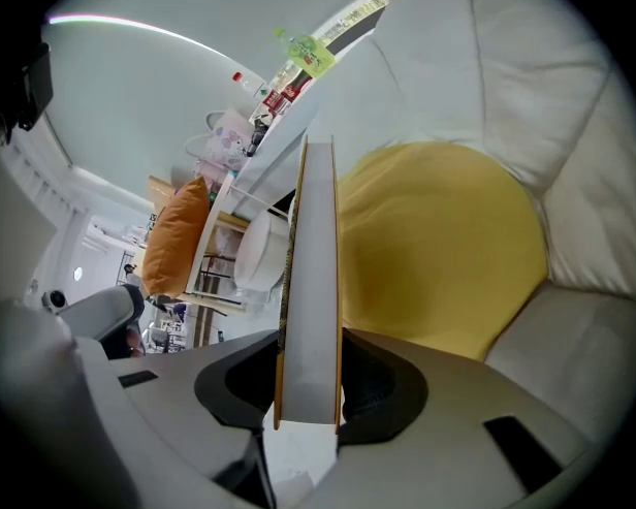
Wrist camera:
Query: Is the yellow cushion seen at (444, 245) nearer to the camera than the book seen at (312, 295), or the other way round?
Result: The book.
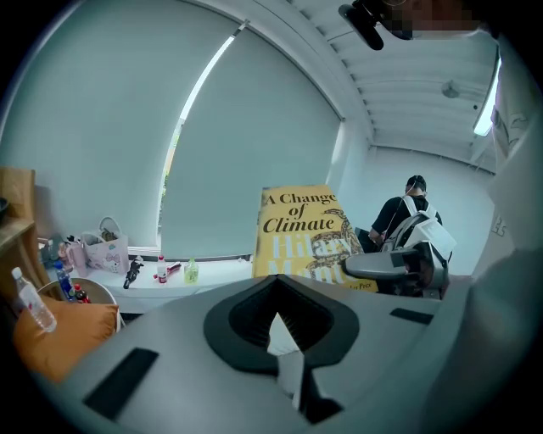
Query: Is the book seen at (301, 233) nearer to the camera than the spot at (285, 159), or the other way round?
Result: The book seen at (301, 233).
